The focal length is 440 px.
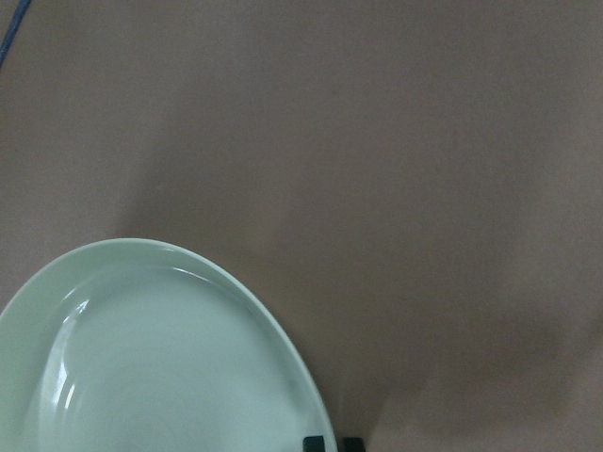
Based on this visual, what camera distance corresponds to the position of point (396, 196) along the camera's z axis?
0.169 m

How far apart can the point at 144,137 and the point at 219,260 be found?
0.242 ft

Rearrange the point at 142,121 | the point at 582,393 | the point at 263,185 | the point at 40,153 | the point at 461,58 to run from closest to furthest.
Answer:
the point at 582,393, the point at 461,58, the point at 263,185, the point at 142,121, the point at 40,153

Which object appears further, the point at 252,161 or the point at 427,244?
the point at 252,161

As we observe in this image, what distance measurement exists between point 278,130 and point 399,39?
6.0cm

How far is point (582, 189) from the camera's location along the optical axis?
0.148 metres

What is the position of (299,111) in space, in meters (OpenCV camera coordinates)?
(-0.001, -0.050, 0.186)

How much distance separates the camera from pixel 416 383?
0.526ft

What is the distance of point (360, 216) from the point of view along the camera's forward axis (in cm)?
17.3

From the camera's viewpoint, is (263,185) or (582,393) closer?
(582,393)

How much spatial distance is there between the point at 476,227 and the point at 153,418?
16.0cm

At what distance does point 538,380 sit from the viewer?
0.483ft

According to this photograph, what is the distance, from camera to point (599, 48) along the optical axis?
15.0 cm

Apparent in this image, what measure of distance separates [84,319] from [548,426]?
0.202 metres

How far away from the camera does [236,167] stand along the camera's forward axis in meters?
0.194

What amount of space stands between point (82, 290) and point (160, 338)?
5.0cm

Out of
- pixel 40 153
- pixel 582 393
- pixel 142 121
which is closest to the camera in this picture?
pixel 582 393

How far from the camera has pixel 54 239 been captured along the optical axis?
22.7cm

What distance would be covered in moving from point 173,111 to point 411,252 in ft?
0.421

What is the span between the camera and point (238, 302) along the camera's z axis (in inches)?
7.30

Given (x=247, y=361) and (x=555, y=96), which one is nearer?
(x=555, y=96)

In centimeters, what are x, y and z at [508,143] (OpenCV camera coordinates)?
(7.4, -3.1, 15.7)

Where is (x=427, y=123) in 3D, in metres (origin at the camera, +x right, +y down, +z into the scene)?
(0.048, -0.040, 0.167)
